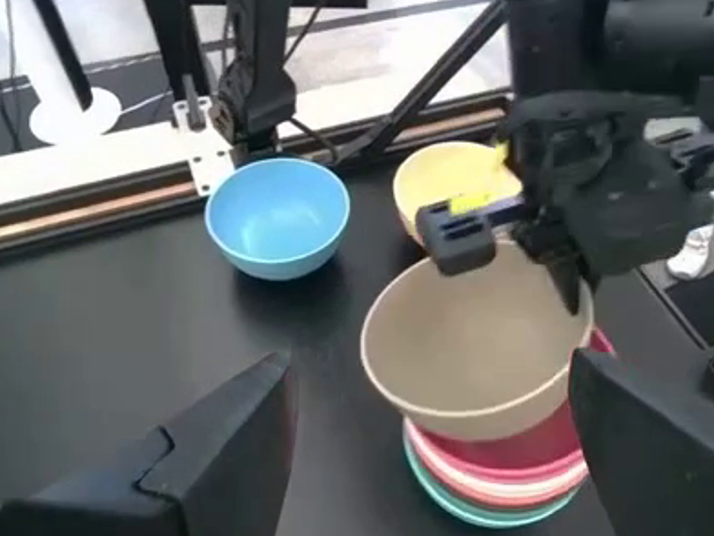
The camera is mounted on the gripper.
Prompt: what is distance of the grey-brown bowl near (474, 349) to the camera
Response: 43.0 cm

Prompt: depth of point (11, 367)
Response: 59.1 cm

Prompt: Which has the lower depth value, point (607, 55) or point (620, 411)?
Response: point (620, 411)

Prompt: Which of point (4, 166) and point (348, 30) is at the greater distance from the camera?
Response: point (348, 30)

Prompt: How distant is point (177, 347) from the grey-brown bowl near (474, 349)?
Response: 31.9 cm

